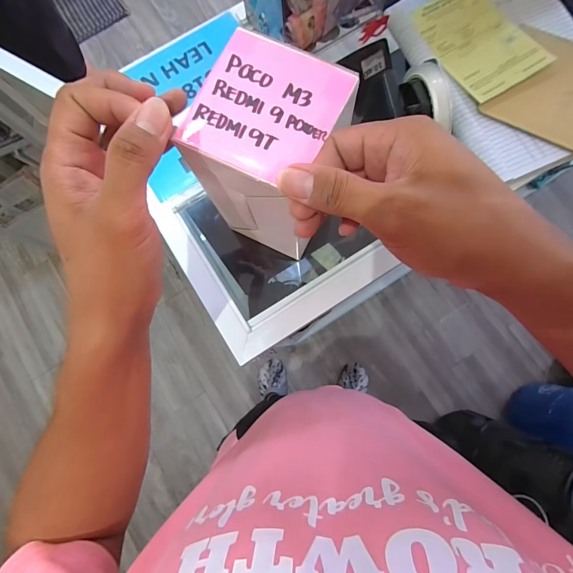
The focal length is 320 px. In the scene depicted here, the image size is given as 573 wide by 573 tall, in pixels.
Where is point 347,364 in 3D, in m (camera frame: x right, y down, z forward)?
(0.258, 0.327, 1.358)

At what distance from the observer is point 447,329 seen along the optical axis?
4.503 feet

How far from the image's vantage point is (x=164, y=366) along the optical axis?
4.632 feet

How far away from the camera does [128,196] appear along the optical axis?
0.549 ft

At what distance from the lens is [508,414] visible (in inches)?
50.63

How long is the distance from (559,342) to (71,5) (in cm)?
254.0

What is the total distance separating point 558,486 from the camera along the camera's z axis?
0.66 meters

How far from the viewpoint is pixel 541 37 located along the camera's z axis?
37.3 centimetres

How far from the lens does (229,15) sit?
1.408 feet

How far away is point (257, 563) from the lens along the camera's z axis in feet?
0.60

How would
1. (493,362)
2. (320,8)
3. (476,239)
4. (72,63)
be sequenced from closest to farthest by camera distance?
(476,239) → (320,8) → (72,63) → (493,362)

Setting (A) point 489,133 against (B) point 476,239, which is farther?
(A) point 489,133

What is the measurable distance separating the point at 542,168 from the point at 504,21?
0.19 meters

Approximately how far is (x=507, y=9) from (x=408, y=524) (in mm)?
561

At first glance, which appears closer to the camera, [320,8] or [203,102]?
[203,102]

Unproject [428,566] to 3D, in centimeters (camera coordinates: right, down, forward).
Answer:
(7.6, 15.0, 17.2)

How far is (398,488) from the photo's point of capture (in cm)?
22.9

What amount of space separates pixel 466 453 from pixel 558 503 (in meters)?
0.32

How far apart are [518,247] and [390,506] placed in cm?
17.9

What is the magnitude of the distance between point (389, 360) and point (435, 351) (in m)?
0.20

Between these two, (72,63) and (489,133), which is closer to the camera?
(489,133)

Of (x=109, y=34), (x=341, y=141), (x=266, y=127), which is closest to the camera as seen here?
(x=341, y=141)

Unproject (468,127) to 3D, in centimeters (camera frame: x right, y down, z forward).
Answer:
(20.3, -17.7, 35.7)
